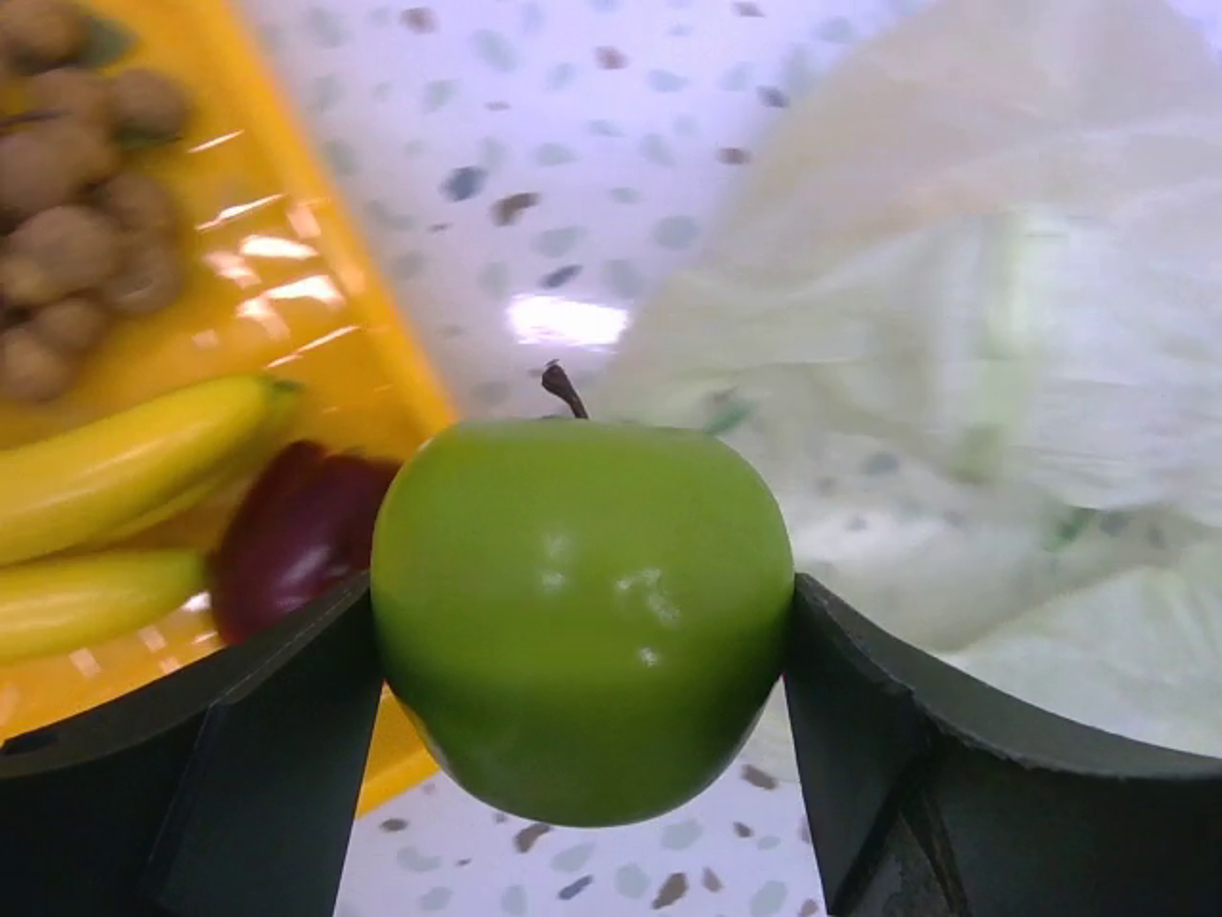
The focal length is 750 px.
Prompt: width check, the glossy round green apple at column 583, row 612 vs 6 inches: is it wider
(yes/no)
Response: No

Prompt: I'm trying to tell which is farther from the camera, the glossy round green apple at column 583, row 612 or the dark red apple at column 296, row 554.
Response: The dark red apple is further.

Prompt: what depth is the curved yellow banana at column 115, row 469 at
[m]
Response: About 0.228 meters.

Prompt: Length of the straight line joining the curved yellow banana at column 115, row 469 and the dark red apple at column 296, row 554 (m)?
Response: The distance is about 0.060 meters.

